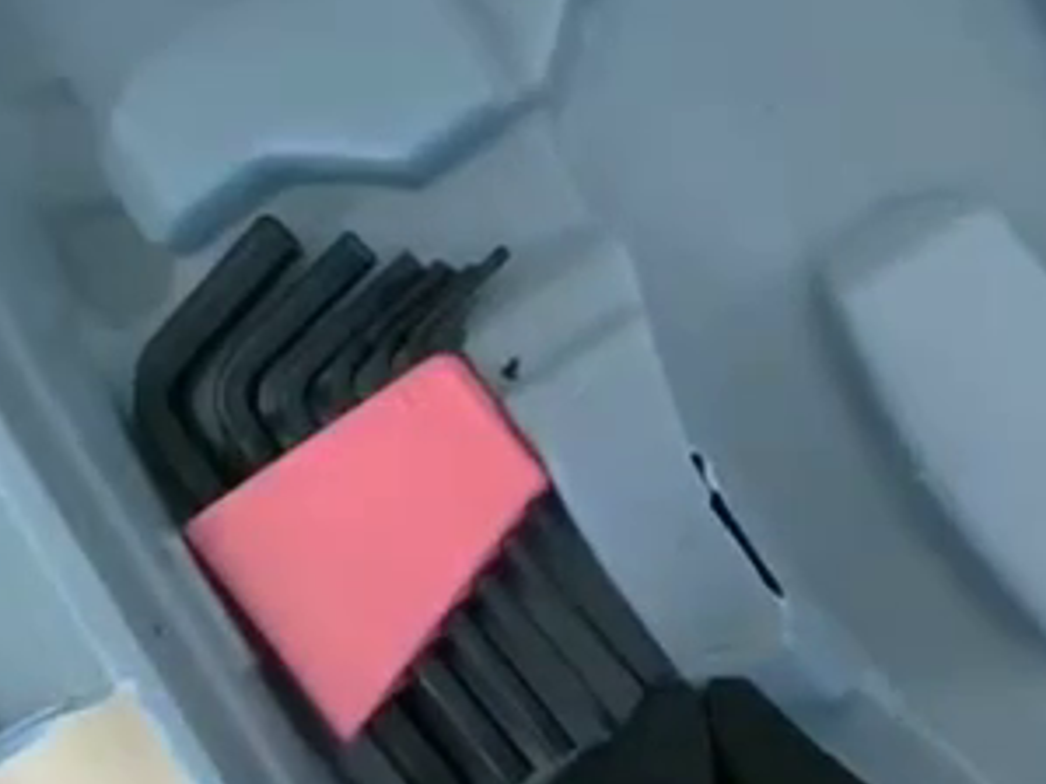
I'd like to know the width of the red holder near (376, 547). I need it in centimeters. Approximately 2.3 centimeters.
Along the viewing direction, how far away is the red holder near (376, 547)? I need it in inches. Approximately 4.6 inches.
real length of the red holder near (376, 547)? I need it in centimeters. Approximately 3.4 centimeters.
